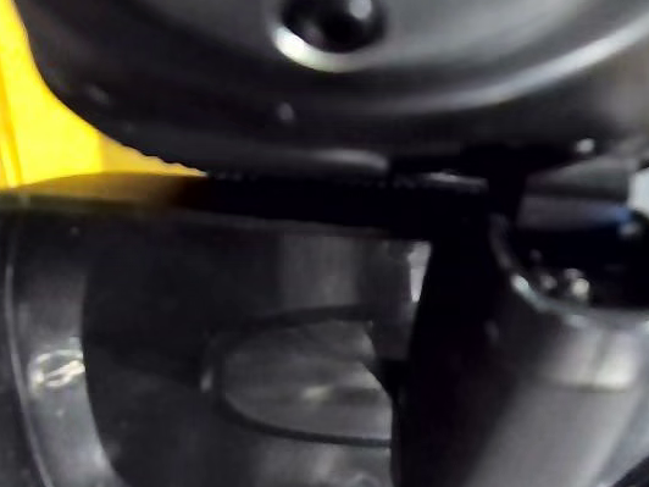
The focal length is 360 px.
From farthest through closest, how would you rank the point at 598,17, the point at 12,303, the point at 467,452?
the point at 12,303, the point at 467,452, the point at 598,17

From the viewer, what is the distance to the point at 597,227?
0.166 ft

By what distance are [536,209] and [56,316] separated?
5.72 inches

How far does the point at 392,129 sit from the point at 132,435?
14.4cm

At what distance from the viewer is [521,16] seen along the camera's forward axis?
0.040m

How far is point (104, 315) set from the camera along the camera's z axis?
0.392 ft

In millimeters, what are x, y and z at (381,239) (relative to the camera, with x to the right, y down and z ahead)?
(13, -1, 83)

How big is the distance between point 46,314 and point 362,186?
11.8cm

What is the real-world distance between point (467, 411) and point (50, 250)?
113mm

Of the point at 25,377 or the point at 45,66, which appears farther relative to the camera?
the point at 25,377

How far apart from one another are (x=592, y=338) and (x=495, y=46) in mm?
37

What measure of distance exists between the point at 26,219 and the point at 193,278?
4.0cm

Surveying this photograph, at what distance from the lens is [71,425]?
13.6 centimetres

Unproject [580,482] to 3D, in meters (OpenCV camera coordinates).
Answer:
(0.042, 0.039, 0.053)

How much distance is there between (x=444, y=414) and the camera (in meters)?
0.061

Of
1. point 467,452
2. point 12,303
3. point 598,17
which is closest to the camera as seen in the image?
point 598,17

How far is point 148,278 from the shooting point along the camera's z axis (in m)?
0.108

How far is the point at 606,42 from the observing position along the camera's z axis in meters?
0.041

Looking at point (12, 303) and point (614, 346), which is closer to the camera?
point (614, 346)

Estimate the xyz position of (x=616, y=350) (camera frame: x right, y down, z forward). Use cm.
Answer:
(3.7, 1.4, 4.2)

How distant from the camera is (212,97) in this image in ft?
0.170

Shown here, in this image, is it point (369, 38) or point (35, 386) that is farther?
point (35, 386)

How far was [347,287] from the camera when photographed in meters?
0.099
